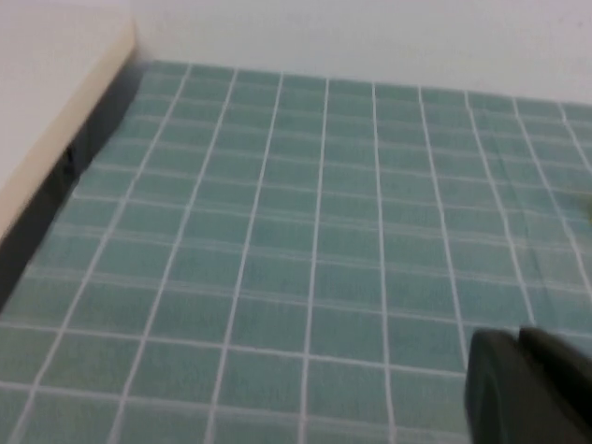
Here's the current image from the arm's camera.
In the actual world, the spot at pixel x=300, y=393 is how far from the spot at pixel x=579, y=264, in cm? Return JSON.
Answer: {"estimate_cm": 23.8}
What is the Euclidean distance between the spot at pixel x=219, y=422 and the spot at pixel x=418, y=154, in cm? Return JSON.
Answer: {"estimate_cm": 31.2}
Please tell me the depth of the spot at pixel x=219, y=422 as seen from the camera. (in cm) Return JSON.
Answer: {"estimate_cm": 29.6}
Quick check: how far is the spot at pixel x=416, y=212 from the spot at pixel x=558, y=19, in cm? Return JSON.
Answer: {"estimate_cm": 27.7}
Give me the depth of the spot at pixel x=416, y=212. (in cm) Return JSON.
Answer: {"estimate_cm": 44.9}
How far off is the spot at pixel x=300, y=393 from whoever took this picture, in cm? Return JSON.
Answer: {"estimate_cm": 31.4}
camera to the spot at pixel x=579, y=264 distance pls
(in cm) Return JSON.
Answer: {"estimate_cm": 41.8}
